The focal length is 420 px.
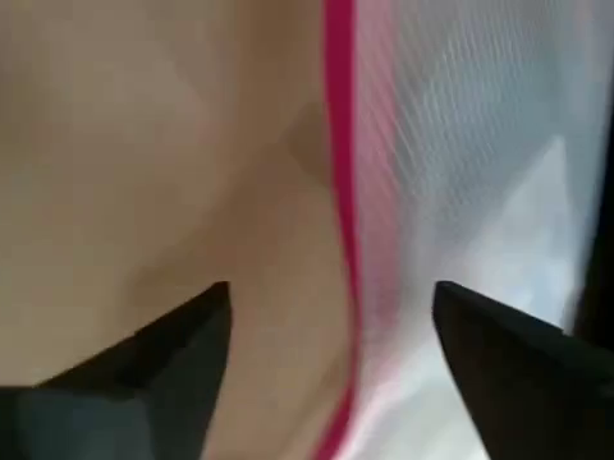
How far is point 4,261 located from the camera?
98 mm

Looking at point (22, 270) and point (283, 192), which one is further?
point (283, 192)

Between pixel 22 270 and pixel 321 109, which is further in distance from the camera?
pixel 321 109

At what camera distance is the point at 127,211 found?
0.113m

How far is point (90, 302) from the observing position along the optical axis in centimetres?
11.2

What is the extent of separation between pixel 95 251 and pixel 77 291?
0.012 m

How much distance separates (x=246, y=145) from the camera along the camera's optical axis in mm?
132

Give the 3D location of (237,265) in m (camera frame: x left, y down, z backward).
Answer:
(0.024, 0.012, -0.139)

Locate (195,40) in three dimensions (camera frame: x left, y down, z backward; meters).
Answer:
(0.031, -0.053, -0.115)

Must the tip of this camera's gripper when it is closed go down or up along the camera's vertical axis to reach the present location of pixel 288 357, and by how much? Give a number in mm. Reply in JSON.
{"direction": "down", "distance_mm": 31}

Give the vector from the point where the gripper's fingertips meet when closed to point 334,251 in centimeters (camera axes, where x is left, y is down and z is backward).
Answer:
(-0.2, -1.1, -5.4)

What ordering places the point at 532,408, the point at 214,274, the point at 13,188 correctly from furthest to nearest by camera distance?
the point at 214,274 → the point at 13,188 → the point at 532,408

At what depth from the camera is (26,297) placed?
0.337 feet

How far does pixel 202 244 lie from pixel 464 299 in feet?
0.257

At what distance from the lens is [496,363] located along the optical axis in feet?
0.259

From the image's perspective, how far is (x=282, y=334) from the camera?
0.157m

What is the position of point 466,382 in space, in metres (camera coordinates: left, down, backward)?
(-0.035, 0.033, -0.091)

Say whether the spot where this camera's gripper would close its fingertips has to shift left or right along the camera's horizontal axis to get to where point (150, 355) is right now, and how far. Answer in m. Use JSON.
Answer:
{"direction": "left", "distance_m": 0.033}

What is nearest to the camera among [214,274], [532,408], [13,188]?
[532,408]

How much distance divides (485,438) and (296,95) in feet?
0.364

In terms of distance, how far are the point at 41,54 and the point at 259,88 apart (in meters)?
0.059

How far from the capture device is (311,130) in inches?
5.72

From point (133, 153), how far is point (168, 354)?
2.57 inches

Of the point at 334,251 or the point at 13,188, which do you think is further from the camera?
the point at 334,251

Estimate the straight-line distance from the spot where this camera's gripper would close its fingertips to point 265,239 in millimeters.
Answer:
44

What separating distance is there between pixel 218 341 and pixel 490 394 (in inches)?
2.25

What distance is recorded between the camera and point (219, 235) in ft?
0.435
